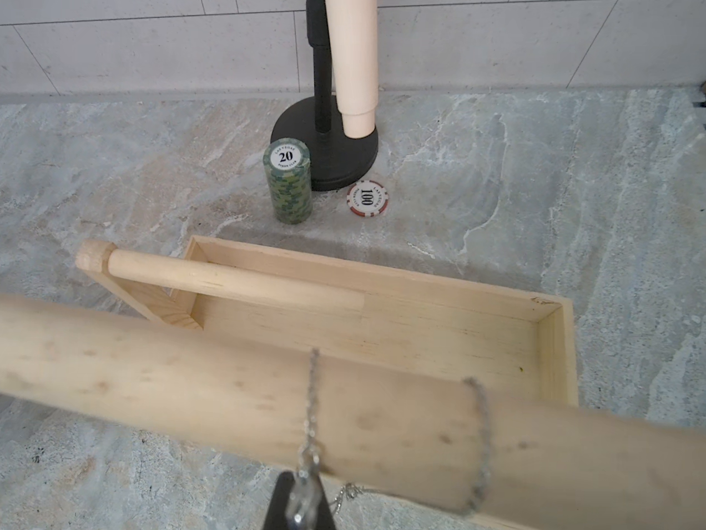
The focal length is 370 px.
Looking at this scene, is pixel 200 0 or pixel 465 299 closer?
pixel 465 299

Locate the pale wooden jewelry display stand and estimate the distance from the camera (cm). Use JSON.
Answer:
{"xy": [409, 324], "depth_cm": 32.7}

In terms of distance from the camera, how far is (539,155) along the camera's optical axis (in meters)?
0.416

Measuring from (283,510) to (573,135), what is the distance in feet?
1.499

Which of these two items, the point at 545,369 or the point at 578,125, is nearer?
the point at 545,369

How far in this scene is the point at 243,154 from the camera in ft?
1.318

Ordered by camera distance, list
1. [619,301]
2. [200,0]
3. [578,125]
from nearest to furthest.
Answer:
[619,301], [200,0], [578,125]

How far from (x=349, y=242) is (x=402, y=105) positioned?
0.174 meters

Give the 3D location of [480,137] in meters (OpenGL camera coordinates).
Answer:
(0.129, 0.124, -0.423)

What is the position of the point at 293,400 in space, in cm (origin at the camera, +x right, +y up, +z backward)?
(-1.4, -2.9, -8.5)

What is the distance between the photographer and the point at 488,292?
1.021ft

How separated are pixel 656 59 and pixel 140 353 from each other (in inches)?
22.08

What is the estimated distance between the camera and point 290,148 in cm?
31.9

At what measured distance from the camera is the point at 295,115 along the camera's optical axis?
406 mm

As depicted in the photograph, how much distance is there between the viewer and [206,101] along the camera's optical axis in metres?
0.431

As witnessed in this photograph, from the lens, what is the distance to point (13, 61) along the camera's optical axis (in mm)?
415

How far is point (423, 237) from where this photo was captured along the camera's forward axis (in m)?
0.367

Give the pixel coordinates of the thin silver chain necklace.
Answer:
(313,410)

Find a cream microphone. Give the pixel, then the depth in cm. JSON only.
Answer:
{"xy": [353, 35], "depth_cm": 25.3}

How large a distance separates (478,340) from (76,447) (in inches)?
13.36
